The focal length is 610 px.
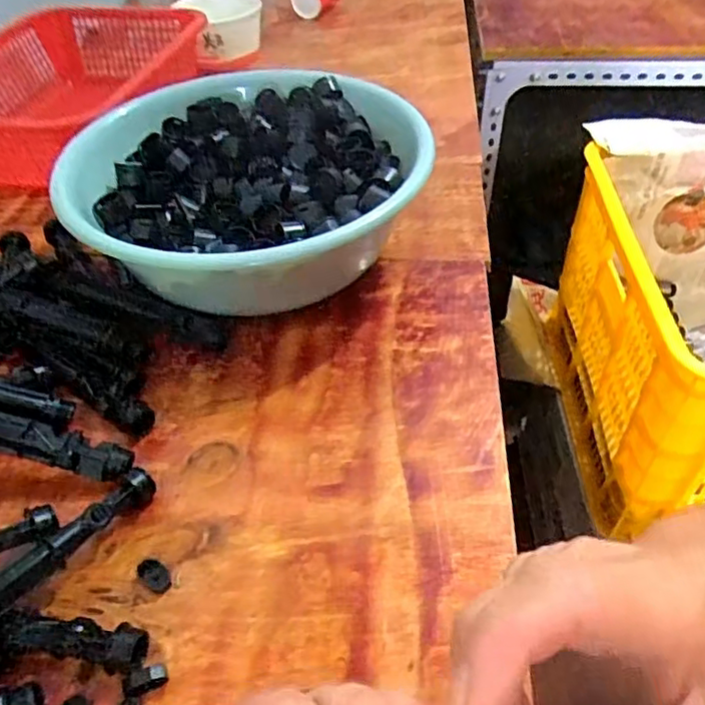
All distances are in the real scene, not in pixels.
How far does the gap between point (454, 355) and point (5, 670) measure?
1.096 feet

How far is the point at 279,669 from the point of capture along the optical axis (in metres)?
0.313

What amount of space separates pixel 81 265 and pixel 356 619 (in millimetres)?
393

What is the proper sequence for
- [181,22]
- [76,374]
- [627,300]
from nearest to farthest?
1. [76,374]
2. [627,300]
3. [181,22]

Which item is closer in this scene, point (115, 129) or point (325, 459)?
point (325, 459)

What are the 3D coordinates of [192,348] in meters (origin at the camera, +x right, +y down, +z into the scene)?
(-0.124, -0.003, 0.473)

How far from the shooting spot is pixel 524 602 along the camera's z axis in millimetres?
165

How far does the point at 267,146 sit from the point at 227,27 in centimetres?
39.6

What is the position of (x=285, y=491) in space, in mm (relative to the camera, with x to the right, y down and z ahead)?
(-42, 88, 386)

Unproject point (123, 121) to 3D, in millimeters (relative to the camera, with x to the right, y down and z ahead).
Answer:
(-202, -203, 536)

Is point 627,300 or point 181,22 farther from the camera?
point 181,22

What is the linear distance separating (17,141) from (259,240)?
1.021 ft

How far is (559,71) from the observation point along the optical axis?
33.87 inches

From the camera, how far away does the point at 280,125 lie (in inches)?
22.14

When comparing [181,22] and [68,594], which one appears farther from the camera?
[181,22]

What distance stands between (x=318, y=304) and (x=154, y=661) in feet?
0.907

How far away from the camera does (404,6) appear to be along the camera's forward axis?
103.1cm

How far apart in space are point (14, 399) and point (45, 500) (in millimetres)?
74

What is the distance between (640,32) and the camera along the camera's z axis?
2.936 feet

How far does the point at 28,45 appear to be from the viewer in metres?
0.788

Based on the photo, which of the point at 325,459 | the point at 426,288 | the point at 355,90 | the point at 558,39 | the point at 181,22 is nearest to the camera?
the point at 325,459

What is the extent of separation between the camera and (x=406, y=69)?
2.837ft

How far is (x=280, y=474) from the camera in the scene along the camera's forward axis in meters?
0.395
